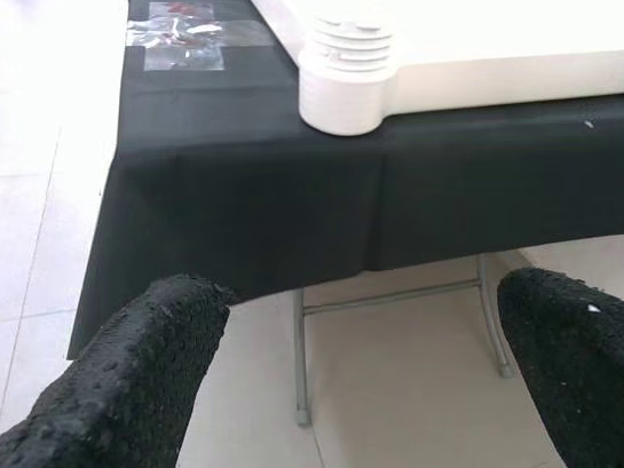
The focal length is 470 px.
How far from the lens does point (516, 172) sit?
0.337 m

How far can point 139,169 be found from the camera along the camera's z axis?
10.49 inches

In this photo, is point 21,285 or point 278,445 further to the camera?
point 21,285

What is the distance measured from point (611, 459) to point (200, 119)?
27.0cm

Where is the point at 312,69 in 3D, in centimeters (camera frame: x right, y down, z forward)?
(0.0, -9.5, 27.1)

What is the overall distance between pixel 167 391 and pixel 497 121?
12.36 inches

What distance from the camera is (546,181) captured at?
0.349 meters

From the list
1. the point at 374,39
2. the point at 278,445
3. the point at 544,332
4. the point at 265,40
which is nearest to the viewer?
the point at 544,332

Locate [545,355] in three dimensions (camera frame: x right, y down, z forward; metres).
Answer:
(0.042, 0.022, 0.081)

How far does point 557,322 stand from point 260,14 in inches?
16.67

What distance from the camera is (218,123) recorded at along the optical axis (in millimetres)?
288

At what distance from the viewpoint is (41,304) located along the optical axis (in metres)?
1.037

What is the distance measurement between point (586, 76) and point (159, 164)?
32.7cm

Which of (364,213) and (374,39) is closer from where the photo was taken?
(374,39)

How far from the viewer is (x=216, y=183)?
284 mm

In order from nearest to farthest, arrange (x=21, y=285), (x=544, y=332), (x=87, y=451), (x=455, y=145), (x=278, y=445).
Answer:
(x=87, y=451) < (x=544, y=332) < (x=455, y=145) < (x=278, y=445) < (x=21, y=285)

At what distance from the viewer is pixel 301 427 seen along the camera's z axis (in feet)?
2.976

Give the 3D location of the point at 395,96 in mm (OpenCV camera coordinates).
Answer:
(55, -90, 308)

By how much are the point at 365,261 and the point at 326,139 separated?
0.342ft

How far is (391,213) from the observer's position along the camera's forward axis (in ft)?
1.085

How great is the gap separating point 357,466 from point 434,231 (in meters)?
0.665

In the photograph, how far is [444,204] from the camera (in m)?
0.338

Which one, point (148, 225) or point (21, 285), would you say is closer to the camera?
point (148, 225)
